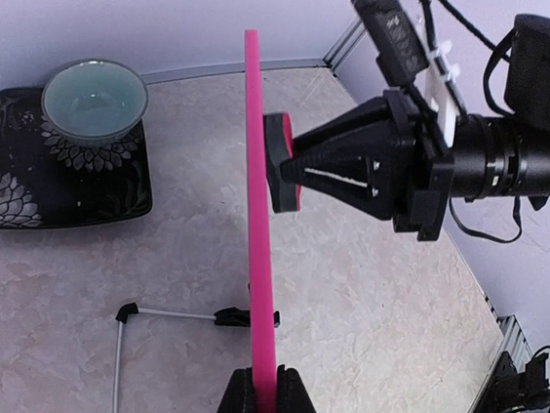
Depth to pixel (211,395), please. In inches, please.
Approx. 11.9 inches.
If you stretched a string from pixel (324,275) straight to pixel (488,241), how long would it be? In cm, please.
Approx. 44.6 centimetres.
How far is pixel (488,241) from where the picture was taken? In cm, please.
Approx. 64.4 centimetres.
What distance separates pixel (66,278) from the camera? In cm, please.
Approx. 29.2 centimetres.
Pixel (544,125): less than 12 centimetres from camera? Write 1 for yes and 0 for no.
0
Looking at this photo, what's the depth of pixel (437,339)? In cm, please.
Approx. 48.3 centimetres.
